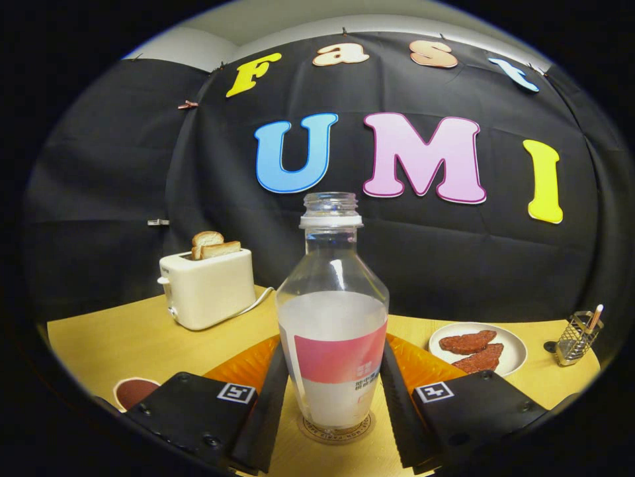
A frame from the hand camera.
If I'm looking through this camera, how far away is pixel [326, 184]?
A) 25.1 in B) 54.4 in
A
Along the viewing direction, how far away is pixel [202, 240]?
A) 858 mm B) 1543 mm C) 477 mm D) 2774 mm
C
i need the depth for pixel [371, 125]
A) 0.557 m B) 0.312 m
A
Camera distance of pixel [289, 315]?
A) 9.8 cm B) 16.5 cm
A
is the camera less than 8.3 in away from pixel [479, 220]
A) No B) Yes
A
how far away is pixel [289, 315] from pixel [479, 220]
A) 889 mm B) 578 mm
B
